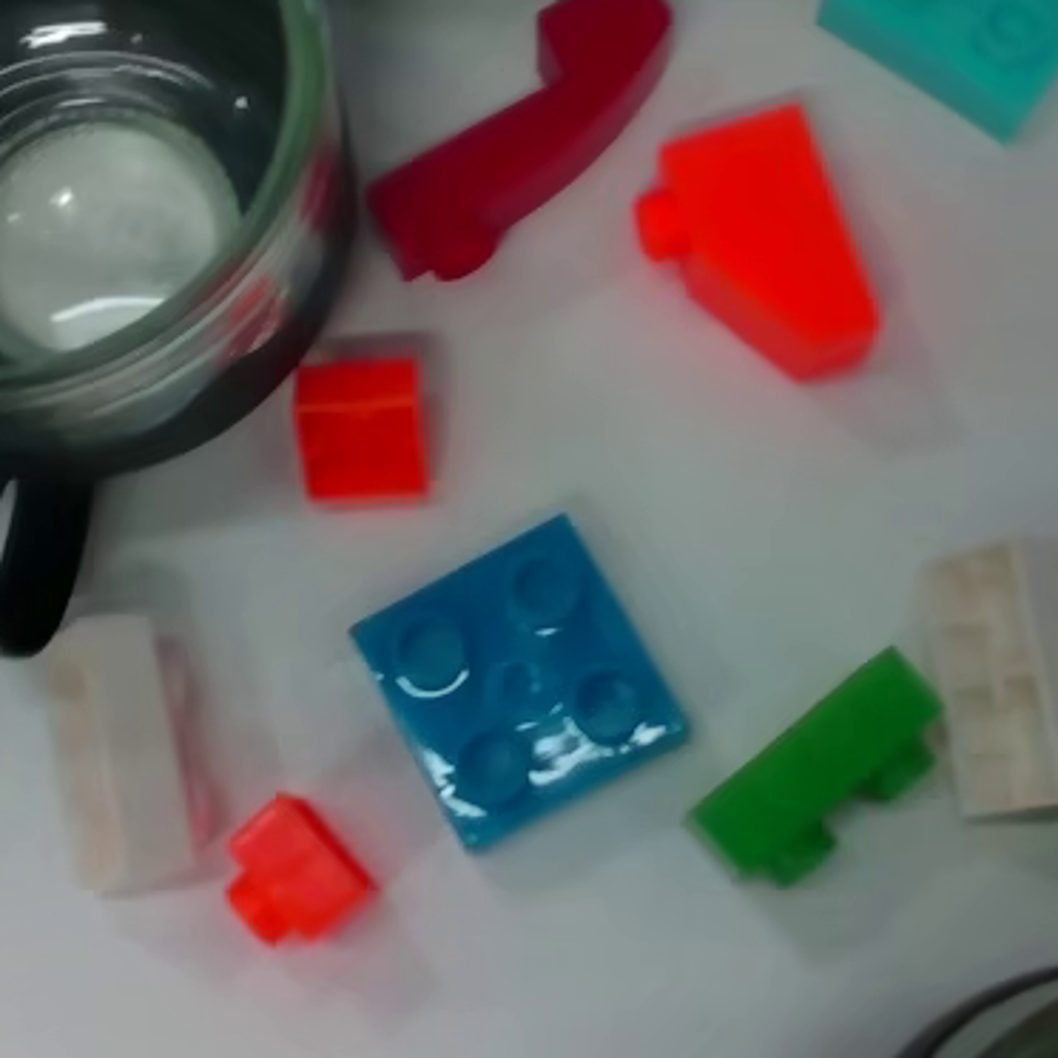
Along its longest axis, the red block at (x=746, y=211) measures 3.5 centimeters.
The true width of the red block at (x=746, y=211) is 2.2 centimeters.
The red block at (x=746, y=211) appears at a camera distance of 22.7 centimeters.
